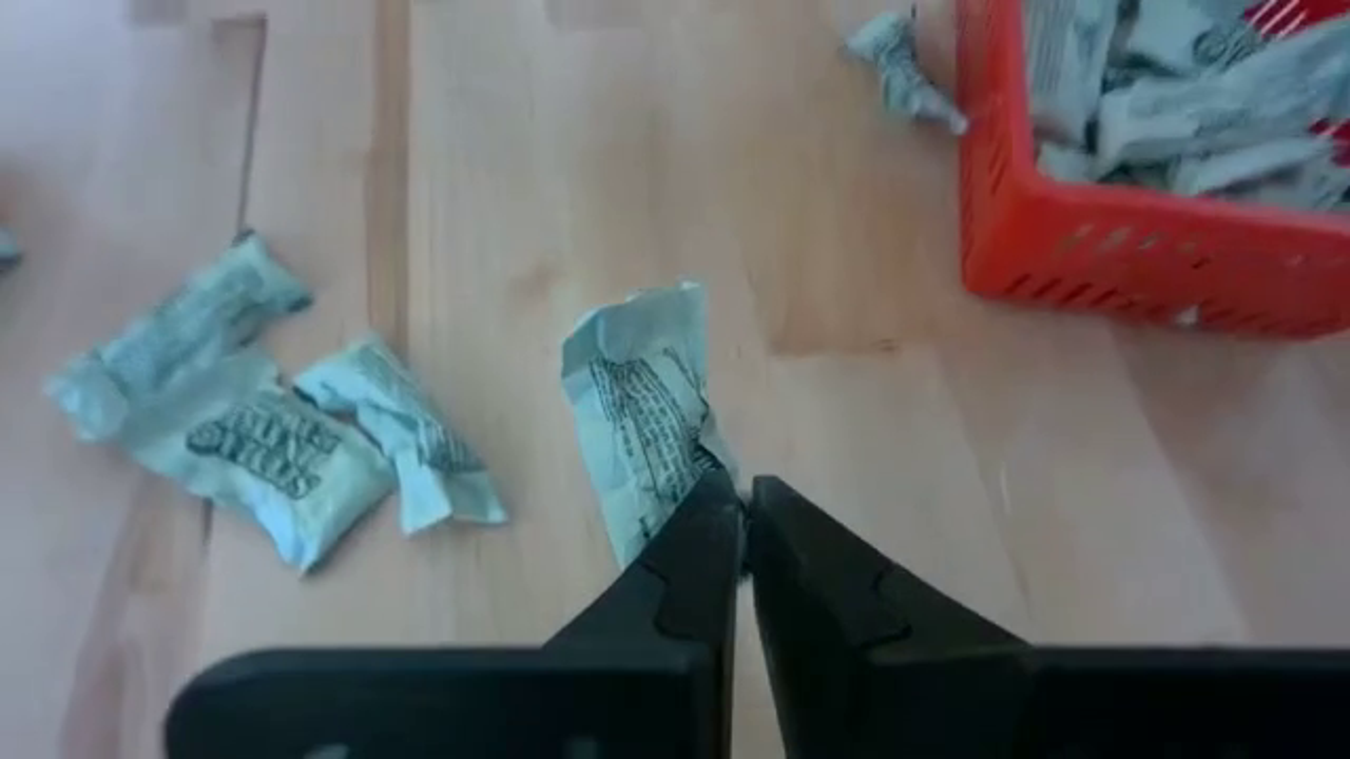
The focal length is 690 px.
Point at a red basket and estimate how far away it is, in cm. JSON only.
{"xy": [1123, 251], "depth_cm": 14.2}
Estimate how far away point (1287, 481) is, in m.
0.16
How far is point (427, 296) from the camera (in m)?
0.17
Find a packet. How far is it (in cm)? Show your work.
Position in the image: (359, 382)
Edges: (336, 355), (461, 520)
Size in pixels = √((461 - 336)² + (520 - 355)²) = 207 px
Physical size ≈ 4.8 cm
Distance = focal length × physical size / size in pixels = 690 × 4.8 / 207 = 16.0 cm
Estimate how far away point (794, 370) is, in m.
0.17
